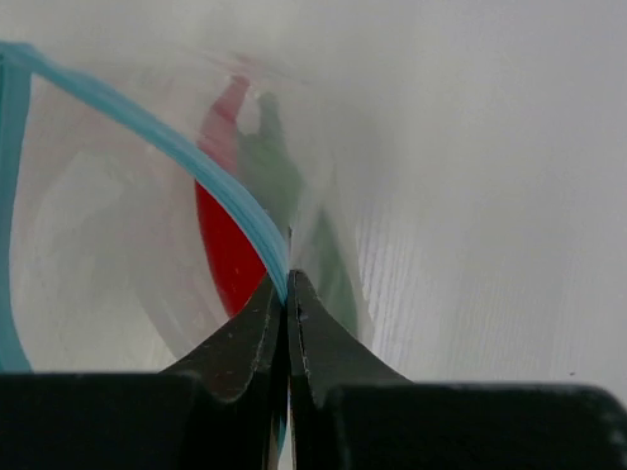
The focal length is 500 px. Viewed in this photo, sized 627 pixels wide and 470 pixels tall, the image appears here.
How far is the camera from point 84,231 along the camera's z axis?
11.55 inches

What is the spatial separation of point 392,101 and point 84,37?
0.198m

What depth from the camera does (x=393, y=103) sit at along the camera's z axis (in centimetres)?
32.4

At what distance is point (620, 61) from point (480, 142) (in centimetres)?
12.1

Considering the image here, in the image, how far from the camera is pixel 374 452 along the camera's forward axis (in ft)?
0.104

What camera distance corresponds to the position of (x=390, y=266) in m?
0.326

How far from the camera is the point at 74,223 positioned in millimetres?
293

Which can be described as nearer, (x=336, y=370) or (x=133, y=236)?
(x=336, y=370)

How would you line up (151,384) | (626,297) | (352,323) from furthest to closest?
(626,297)
(352,323)
(151,384)

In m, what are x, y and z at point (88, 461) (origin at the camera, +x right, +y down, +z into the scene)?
(-0.014, 0.014, 0.030)

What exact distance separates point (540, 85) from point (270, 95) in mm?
186

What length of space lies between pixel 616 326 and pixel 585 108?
0.153m

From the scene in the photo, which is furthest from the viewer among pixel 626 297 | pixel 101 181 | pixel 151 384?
pixel 626 297

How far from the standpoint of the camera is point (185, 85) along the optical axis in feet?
0.994

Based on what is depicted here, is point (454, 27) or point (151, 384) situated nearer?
point (151, 384)

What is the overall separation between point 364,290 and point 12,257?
217mm

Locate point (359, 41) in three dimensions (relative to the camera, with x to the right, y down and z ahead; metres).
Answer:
(0.030, -0.127, 0.320)

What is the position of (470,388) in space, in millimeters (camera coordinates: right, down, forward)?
(11, 10, 35)

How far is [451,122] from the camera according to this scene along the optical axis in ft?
1.082

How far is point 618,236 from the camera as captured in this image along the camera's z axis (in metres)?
0.350

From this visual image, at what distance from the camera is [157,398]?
0.109ft

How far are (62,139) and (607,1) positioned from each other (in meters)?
0.377

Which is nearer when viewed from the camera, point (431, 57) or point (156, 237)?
point (156, 237)
